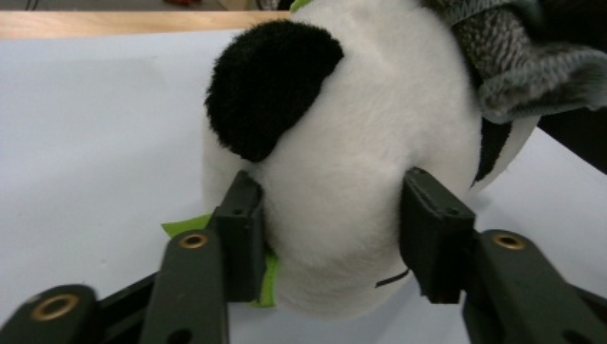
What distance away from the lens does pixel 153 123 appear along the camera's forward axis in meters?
0.215

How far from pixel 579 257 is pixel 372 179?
0.311 m

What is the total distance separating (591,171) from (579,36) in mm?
435

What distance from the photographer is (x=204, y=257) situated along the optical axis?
64 mm

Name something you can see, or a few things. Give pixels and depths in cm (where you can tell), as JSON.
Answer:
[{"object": "bright green tag", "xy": [269, 277]}, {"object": "white plush panda", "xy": [358, 178], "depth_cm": 10.2}, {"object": "black ear", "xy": [268, 80]}]

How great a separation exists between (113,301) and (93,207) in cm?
12.3

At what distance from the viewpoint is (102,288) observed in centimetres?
14.0

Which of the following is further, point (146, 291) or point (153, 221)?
point (153, 221)

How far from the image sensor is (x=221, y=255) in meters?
0.065

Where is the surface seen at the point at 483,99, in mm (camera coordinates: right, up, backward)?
(73, 29, -125)

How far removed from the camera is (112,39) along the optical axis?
0.259 meters

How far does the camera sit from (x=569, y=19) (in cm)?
12.0

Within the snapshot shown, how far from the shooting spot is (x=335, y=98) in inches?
4.04

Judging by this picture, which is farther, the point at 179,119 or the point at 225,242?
the point at 179,119

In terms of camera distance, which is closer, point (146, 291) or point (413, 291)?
point (146, 291)

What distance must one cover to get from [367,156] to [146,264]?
0.122 m

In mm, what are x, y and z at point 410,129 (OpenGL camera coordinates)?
(37, 15, -107)

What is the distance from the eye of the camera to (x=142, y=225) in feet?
0.543
